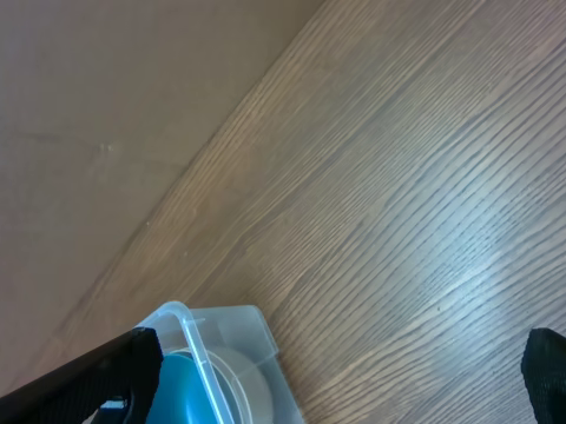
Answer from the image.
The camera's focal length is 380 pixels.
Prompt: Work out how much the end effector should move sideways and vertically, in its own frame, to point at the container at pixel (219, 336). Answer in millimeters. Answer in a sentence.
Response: The gripper should go 141 mm left and 256 mm down.

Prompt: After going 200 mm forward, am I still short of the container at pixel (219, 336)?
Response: Yes.

